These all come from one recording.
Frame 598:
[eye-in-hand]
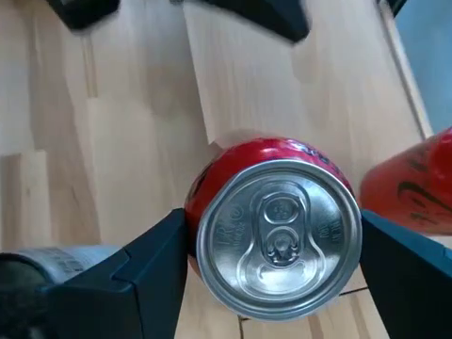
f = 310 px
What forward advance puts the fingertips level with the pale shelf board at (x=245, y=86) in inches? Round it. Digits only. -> 8
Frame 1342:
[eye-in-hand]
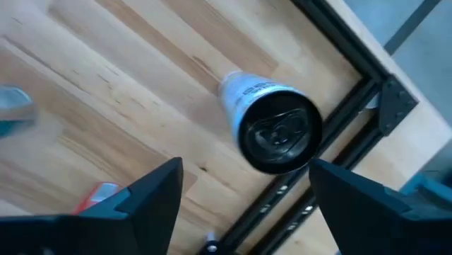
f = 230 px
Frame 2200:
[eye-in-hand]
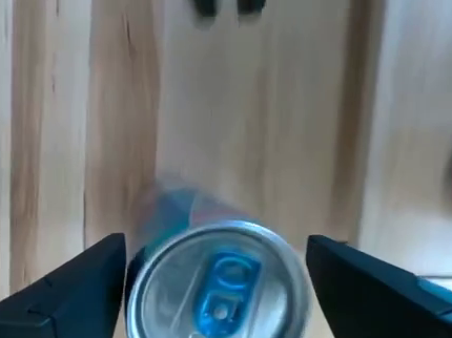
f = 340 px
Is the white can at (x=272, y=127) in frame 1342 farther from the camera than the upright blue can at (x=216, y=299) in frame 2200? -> yes
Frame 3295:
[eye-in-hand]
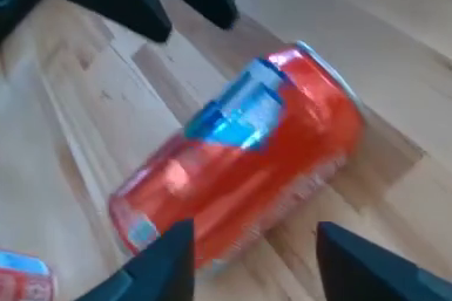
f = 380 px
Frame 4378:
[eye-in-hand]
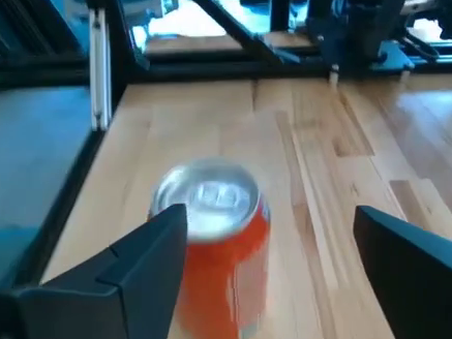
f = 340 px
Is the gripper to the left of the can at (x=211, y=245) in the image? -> no
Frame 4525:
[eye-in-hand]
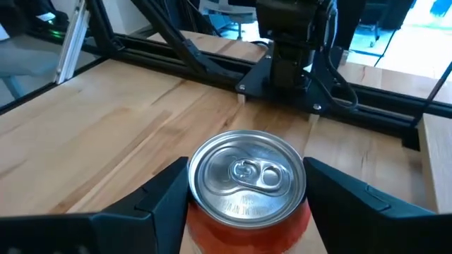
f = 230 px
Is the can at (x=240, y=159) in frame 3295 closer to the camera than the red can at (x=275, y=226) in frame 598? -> no
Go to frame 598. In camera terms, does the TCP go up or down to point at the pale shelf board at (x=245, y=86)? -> up
